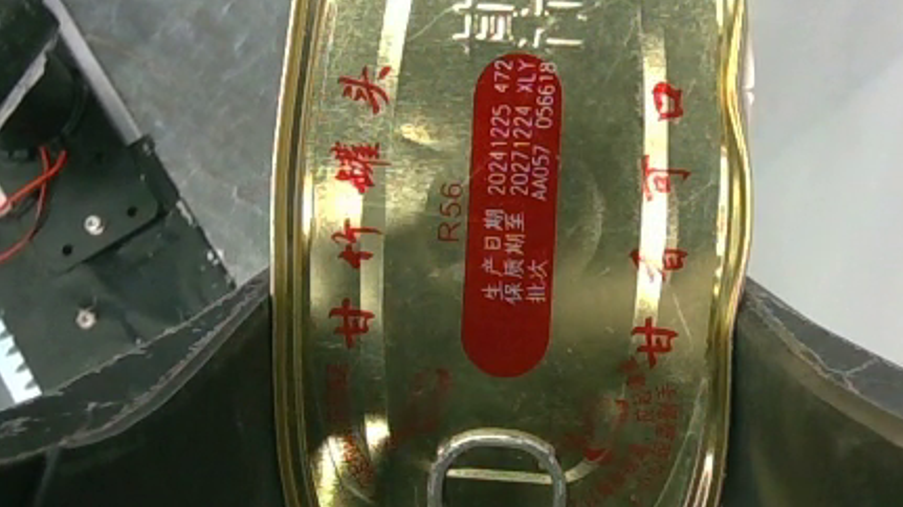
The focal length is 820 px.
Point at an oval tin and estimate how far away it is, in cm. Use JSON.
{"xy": [514, 166], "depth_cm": 12.2}
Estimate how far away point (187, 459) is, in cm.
9.1
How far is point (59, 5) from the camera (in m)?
0.504
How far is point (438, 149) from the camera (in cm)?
12.3
